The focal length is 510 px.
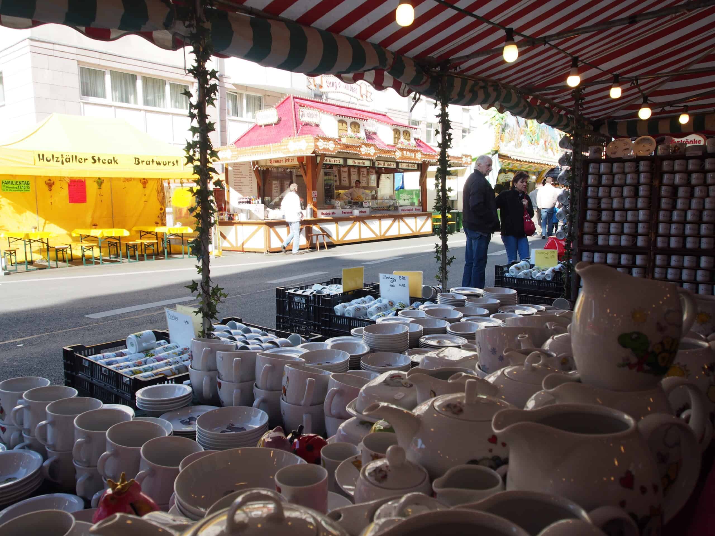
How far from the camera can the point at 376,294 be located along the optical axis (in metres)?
3.75

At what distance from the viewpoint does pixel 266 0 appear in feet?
10.00

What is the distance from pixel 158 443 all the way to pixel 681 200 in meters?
4.77

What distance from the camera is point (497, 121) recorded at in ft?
54.7

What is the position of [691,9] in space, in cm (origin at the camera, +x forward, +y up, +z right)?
(337, 172, 223)

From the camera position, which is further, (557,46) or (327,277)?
(327,277)

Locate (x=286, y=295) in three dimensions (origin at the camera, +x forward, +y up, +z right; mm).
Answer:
(3760, -204, -526)

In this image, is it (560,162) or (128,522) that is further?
(560,162)

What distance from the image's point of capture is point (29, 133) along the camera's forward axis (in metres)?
8.84

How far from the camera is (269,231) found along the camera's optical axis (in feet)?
38.2

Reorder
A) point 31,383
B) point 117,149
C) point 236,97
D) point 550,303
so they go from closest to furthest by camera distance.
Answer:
1. point 31,383
2. point 550,303
3. point 117,149
4. point 236,97

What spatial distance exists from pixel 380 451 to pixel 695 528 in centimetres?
49

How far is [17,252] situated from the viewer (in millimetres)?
10023

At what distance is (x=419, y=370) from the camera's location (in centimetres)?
121

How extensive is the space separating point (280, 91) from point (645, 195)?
1425cm

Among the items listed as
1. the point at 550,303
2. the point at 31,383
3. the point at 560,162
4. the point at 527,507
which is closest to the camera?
the point at 527,507

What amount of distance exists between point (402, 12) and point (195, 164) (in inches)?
59.3

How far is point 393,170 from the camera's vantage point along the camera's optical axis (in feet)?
60.9

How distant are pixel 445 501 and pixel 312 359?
1.37m

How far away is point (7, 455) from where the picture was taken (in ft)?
5.40

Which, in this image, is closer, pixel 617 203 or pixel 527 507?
pixel 527 507

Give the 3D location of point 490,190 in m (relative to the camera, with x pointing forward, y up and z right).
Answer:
(5.38, 0.82, 1.41)

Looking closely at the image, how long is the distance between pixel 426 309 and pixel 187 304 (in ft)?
13.8
